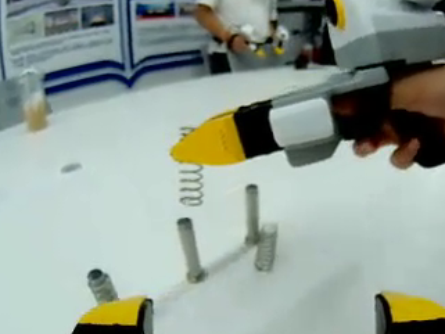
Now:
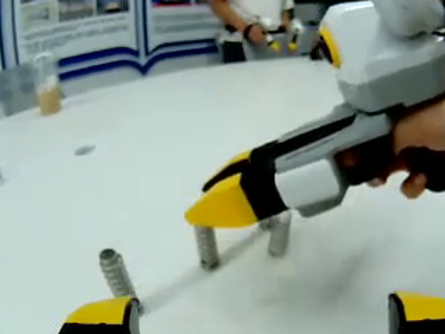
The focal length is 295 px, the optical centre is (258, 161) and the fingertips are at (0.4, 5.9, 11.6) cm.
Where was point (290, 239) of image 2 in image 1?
[276, 253]
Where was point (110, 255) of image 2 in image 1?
[98, 276]
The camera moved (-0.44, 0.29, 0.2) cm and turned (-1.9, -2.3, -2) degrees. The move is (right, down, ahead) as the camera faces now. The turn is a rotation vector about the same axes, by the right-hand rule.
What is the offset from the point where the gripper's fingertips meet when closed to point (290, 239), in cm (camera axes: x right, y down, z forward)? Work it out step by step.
Match in image 1: (276, 253)
Lens distortion: small
With the camera's turn undone = (276, 253) rotated by (1.9, 2.3, 2) degrees = (285, 243)
Shift in x = 285 - 290 = -5 px, too small to triangulate
Estimated depth ≈ 25.4 cm
Right of the camera ≈ 2.8 cm
Down from the camera ≈ 7.0 cm
Offset = (right, down, depth) - fingertips = (2.8, 7.0, 25.4) - (0.4, 5.9, 11.6) = (2.4, 1.1, 13.8) cm
Is that point where the fingertips would close? no
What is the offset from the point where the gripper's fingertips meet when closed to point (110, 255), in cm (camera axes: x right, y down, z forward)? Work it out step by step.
Match in image 1: (98, 276)
Lens distortion: too large to triangulate
Estimated depth ≈ 15.4 cm
Right of the camera ≈ -8.9 cm
Down from the camera ≈ 5.7 cm
Offset = (right, down, depth) - fingertips = (-8.9, 5.7, 15.4) - (0.4, 5.9, 11.6) = (-9.3, -0.2, 3.8) cm
Is that point where the fingertips would close? no
